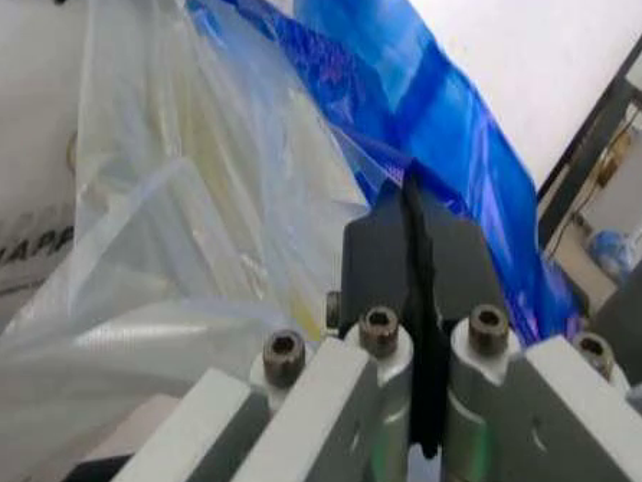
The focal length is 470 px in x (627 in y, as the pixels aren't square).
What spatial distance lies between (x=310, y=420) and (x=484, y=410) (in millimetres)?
34

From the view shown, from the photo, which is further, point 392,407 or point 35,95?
point 35,95

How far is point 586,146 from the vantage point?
1.010m

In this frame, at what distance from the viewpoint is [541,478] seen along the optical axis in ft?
0.240

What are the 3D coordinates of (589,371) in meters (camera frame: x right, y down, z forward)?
(0.041, 0.015, 0.069)

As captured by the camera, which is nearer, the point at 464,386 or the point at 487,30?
the point at 464,386

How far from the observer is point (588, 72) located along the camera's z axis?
1.707 ft

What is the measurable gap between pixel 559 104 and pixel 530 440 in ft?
1.773

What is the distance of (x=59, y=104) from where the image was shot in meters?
0.247

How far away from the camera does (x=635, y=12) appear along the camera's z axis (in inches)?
19.59

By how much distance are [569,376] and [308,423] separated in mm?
39

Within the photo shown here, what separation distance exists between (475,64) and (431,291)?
0.381 m

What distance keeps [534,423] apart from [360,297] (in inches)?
1.54

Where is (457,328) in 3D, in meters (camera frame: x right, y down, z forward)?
(0.026, 0.013, 0.089)

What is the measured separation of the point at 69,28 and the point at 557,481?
0.242 m

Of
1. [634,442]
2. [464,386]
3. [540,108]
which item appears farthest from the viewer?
[540,108]

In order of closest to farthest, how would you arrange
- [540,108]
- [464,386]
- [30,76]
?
[464,386]
[30,76]
[540,108]

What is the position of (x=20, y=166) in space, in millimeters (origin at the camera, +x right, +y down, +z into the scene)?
(-151, -29, 251)

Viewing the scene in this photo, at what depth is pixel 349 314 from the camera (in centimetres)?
9.6

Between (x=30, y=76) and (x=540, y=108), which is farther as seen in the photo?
(x=540, y=108)

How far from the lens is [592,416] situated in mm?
62

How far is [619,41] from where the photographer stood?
0.514 m

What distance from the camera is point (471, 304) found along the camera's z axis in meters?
0.094
